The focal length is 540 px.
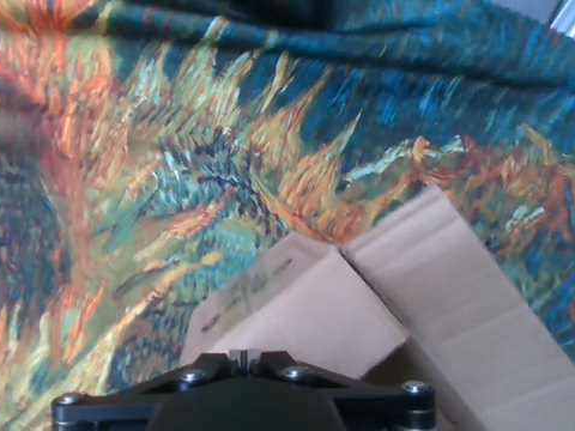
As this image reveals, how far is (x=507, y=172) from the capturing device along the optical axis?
1.450 feet

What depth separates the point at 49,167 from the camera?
0.385 metres

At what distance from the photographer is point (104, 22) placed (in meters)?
0.364

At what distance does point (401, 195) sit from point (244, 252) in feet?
0.427

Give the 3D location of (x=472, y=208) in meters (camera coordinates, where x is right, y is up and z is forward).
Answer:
(0.146, 0.005, 0.439)

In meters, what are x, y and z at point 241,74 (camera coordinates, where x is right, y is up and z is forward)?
(-0.035, 0.106, 0.404)

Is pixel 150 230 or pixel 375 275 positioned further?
pixel 150 230

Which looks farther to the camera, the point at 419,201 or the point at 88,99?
the point at 88,99

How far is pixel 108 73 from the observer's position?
1.277 feet

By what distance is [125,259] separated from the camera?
0.398 m

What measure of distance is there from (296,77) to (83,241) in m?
0.202

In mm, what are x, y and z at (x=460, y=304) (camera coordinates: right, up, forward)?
(82, -42, 264)

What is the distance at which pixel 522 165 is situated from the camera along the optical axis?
0.443m

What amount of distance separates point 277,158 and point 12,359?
24.6 cm

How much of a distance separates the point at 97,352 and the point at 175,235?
4.13 inches

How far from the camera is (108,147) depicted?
0.388 metres

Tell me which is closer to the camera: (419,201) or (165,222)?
(419,201)

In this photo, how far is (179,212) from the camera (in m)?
0.403

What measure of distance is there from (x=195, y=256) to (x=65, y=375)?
0.427 ft

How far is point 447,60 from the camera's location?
396 millimetres

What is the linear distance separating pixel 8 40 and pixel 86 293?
0.190 metres
